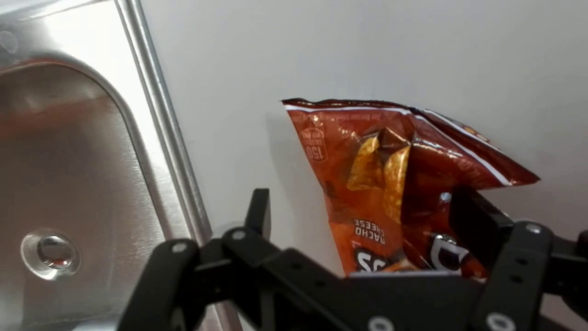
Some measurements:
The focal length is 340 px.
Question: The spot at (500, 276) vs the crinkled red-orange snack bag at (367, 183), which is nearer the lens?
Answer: The spot at (500, 276)

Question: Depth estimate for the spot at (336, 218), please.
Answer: 7 in

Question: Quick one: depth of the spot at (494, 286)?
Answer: 3 in

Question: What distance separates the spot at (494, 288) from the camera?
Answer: 3 in

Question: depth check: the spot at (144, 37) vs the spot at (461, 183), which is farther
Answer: The spot at (144, 37)

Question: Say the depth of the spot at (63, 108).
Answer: 9 in

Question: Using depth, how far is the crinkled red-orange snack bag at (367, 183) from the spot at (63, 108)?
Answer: 8 in

